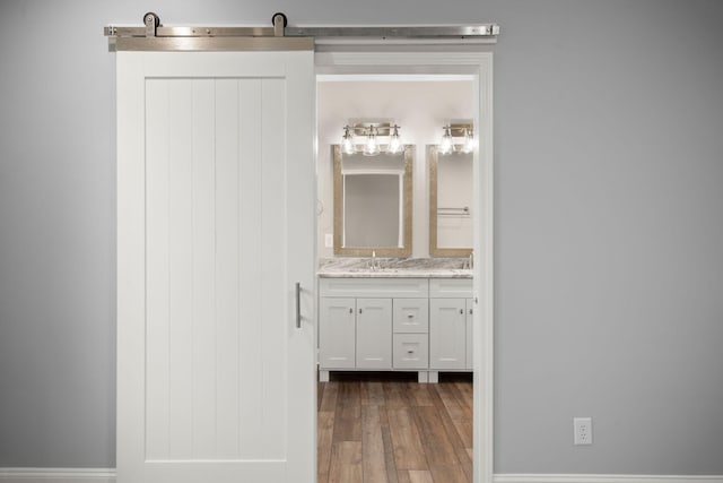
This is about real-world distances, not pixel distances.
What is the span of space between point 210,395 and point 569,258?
1.70 metres

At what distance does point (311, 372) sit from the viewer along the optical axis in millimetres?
2195

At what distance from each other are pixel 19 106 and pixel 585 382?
9.20ft

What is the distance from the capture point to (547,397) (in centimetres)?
227

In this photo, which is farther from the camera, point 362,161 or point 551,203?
point 362,161

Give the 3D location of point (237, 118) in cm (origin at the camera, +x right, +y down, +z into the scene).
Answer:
(-53, -53, 218)

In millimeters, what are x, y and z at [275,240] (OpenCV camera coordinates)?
(-374, -5, 2193)

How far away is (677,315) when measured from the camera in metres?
2.27

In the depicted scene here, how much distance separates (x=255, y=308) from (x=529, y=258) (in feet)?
4.04

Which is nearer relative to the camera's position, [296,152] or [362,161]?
[296,152]

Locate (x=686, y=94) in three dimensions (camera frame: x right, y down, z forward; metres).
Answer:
(1.44, -0.65, 2.25)

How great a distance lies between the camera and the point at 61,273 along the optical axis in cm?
227

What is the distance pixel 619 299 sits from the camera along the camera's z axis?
2266 mm

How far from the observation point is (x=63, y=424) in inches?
89.6

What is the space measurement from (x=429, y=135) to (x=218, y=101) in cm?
268

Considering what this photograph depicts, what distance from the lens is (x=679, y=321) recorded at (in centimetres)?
227

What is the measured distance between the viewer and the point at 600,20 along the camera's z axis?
2248mm

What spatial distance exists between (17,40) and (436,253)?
3.31 meters

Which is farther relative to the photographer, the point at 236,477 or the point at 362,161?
the point at 362,161

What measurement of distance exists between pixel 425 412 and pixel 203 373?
181 centimetres

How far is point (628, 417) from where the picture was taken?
89.0 inches
